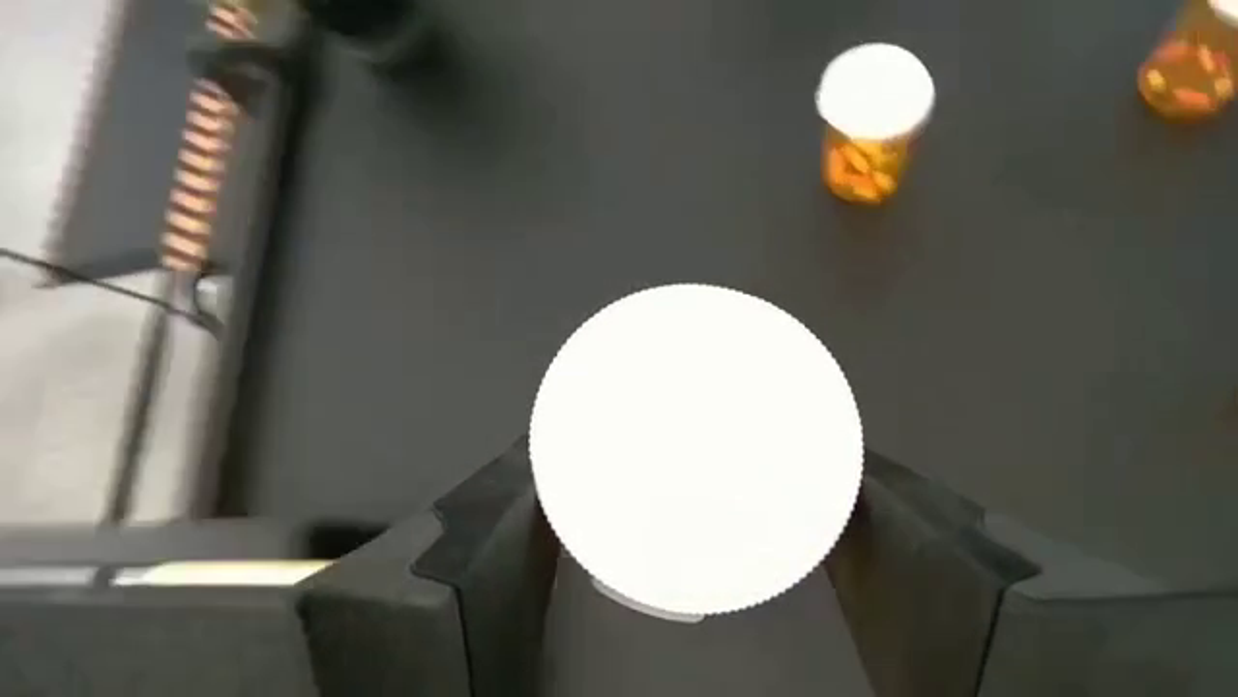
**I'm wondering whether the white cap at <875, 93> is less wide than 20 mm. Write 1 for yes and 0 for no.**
0

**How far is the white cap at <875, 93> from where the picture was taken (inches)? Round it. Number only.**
11

